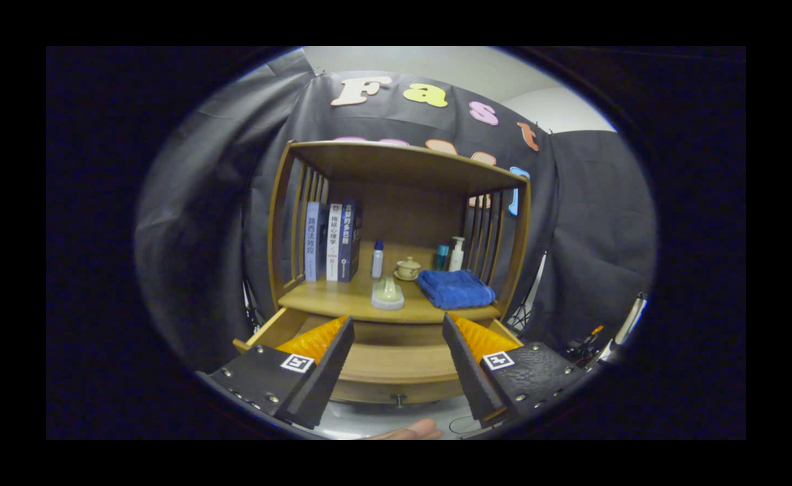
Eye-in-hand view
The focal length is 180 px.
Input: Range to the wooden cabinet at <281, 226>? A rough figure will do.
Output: 306 mm
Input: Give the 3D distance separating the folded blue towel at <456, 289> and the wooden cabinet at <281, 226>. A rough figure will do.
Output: 423 mm
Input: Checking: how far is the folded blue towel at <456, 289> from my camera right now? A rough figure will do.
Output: 406 mm
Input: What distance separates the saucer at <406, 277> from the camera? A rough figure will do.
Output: 577 mm
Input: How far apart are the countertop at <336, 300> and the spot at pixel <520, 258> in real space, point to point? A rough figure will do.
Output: 451 mm
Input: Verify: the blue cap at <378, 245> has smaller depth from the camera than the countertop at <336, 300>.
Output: no
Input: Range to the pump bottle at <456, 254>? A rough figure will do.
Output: 617 mm
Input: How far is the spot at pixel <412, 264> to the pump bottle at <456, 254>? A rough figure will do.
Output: 173 mm
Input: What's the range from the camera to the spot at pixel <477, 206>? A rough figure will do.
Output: 590 mm
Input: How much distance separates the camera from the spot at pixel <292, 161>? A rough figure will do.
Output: 284 mm
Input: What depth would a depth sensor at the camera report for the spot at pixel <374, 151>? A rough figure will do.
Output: 308 mm
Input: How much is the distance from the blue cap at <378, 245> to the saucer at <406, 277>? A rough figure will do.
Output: 150 mm
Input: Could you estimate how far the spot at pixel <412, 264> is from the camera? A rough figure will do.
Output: 580 mm
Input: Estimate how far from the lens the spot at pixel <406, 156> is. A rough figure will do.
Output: 326 mm
